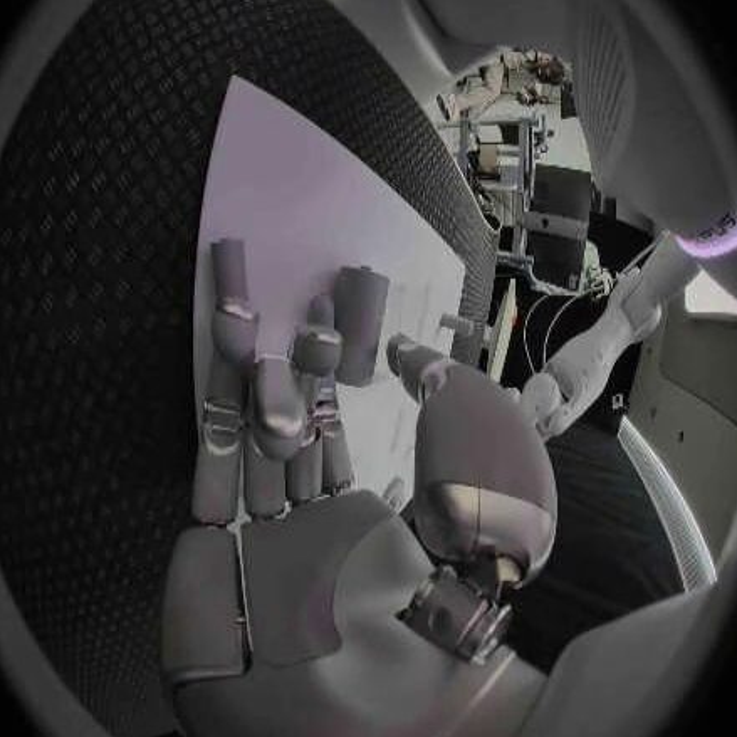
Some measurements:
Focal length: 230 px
Measured from the camera, the short grey block near (x=361, y=319) is five inches away.
A straight line from point (x=526, y=198) to the short grey block near (x=361, y=319) would be fifty-three inches long.
From the lens, point (x=397, y=433) is about eleven inches away.
In this image, the depth of point (x=417, y=329) is roughly ten inches.
The range from the camera to point (x=526, y=198) is thirty-six inches.
In this image, the depth of point (x=544, y=380) is roughly fifteen inches.
The camera is separated from point (x=470, y=156) by thirty-eight inches.
